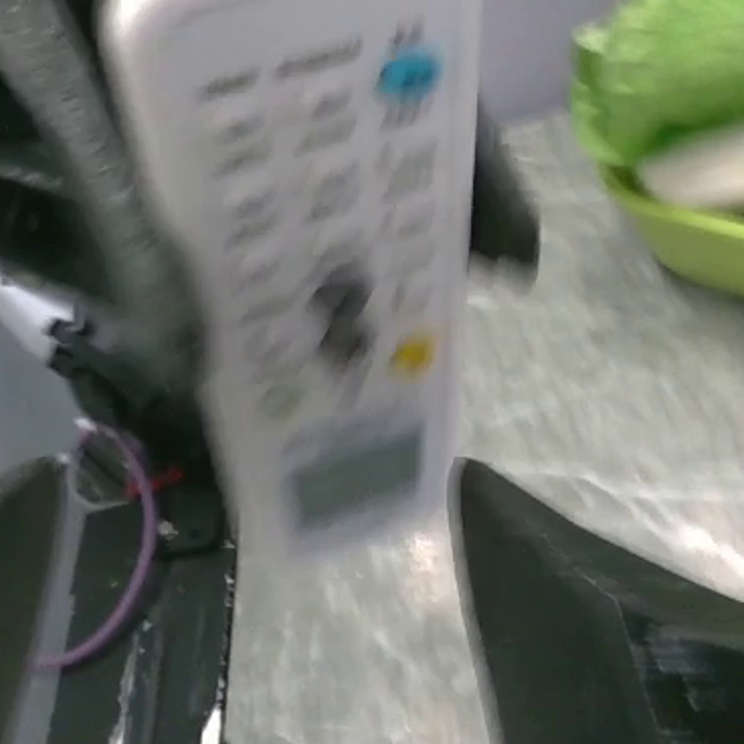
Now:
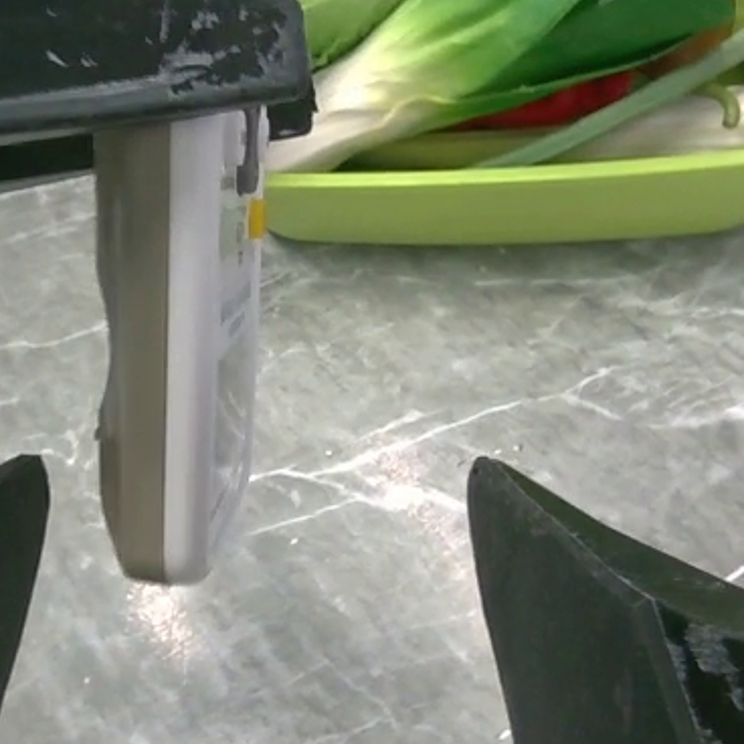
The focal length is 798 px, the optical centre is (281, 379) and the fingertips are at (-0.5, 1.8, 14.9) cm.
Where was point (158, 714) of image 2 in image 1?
[403, 625]
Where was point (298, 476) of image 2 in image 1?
[600, 486]
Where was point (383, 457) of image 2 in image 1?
[688, 500]
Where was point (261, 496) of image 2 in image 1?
[559, 491]
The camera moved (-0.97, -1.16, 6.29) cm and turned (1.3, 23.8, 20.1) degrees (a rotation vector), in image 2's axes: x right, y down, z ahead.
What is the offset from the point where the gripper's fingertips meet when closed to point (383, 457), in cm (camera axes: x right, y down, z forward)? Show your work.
In image 1: (688, 500)
Lens distortion: small, but the point shifts too little to triangulate reliably
Depth ≈ 40.6 cm
Right of the camera = (x - centre x) · depth / focal length = (383 - 281) · 40.6 / 798 = 5.2 cm
Down from the camera = (y - centre y) · depth / focal length = (457 - 379) · 40.6 / 798 = 4.0 cm
Offset = (right, down, depth) - fingertips = (5.2, 4.0, 40.6) - (-0.5, 1.8, 14.9) = (5.7, 2.2, 25.7) cm
Is that point where the fingertips would close? no
